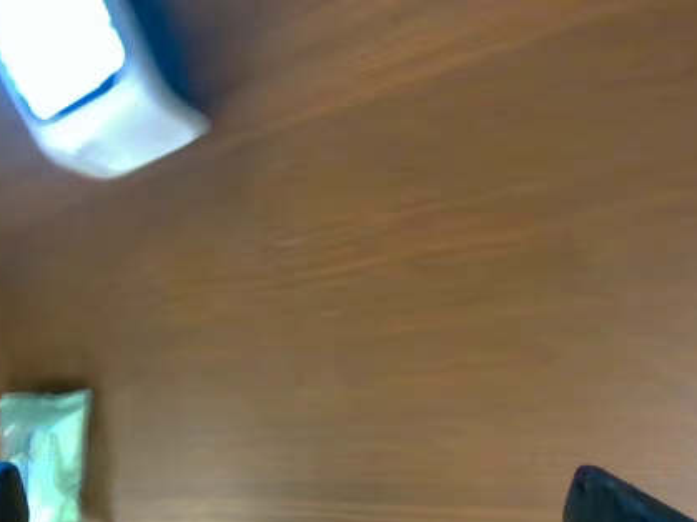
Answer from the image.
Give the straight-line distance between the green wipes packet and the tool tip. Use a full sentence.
Right now, the green wipes packet is 36.3 centimetres from the gripper tips.

